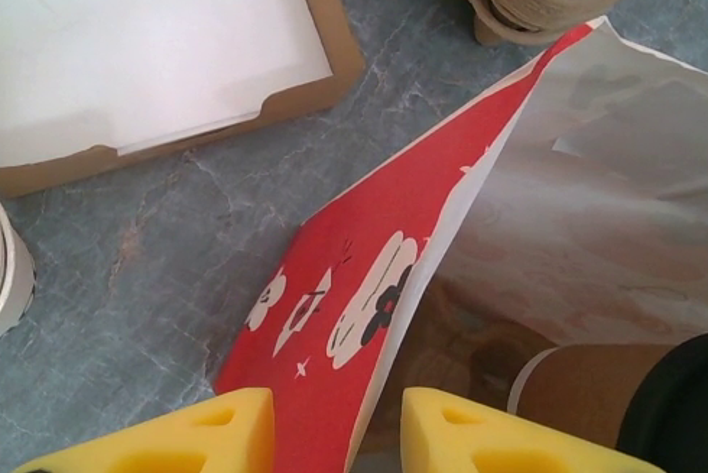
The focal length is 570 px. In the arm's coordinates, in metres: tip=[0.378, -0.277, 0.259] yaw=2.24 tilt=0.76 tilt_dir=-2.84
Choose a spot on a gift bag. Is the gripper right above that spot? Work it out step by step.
Gift bag: at (607, 200)
Going straight down, the gripper lands at: (325, 409)
Error right in the picture ≈ 0.111 m
Error up in the picture ≈ 0.056 m
Picture right, in the arm's axes = (cos(yaw), sin(yaw)) = (cos(2.24), sin(2.24)) = (-0.620, 0.784)
Picture up, in the arm's axes = (-sin(yaw), cos(yaw)) = (-0.784, -0.620)
Move = error right × picture right + error up × picture up = 0.111 × (-0.620, 0.784) + 0.056 × (-0.784, -0.620) = (-0.113, 0.052) m
New position = tip + move = (0.378, -0.277) + (-0.113, 0.052) = (0.265, -0.225) m
Distance to move = √((-0.113)² + 0.052²) = 0.124 m
Lined up (within 0.02 m)? 0.124 ≥ 0.02, so no
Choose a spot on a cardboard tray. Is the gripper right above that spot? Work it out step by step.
Cardboard tray: at (289, 103)
Going straight down, the gripper lands at: (325, 409)
Error right in the picture ≈ 0.039 m, after correcting for the viewing angle (in raw pixels, the point is left of the landing spot)
Error up in the picture ≈ 0.145 m
Picture right, in the arm's axes = (cos(yaw), sin(yaw)) = (cos(2.24), sin(2.24)) = (-0.620, 0.784)
Picture up, in the arm's axes = (-sin(yaw), cos(yaw)) = (-0.784, -0.620)
Move = error right × picture right + error up × picture up = 0.039 × (-0.620, 0.784) + 0.145 × (-0.784, -0.620) = (-0.138, -0.059) m
New position = tip + move = (0.378, -0.277) + (-0.138, -0.059) = (0.240, -0.336) m
Distance to move = √((-0.138)² + (-0.059)²) = 0.150 m
Lined up (within 0.02 m)? 0.150 ≥ 0.02, so no
